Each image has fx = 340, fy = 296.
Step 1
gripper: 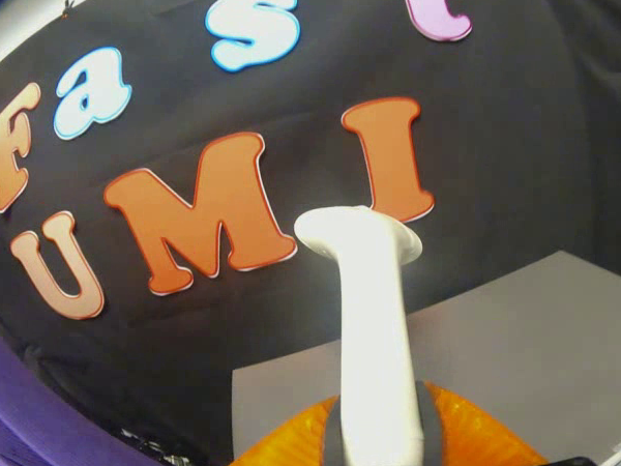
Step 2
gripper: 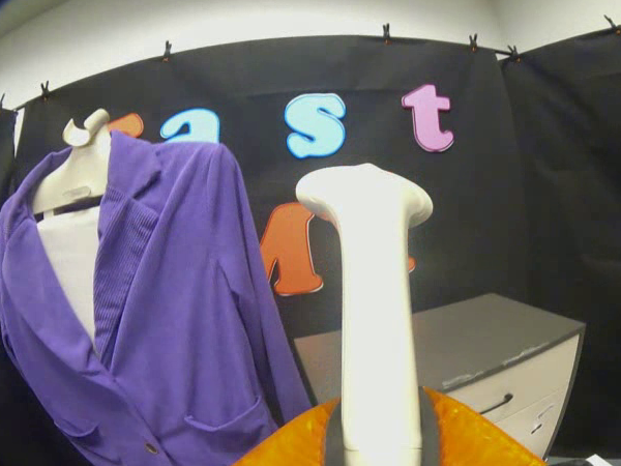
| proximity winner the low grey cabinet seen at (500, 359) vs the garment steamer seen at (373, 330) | the garment steamer |
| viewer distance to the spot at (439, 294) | 1.162m |
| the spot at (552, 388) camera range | 0.510m |
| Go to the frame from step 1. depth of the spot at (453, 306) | 0.396m |
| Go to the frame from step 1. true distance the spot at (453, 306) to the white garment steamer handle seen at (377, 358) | 0.322m |
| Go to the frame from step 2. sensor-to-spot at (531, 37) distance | 1.370m |
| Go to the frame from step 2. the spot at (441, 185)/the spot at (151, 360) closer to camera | the spot at (151, 360) |
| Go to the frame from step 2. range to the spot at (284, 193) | 1.080m |
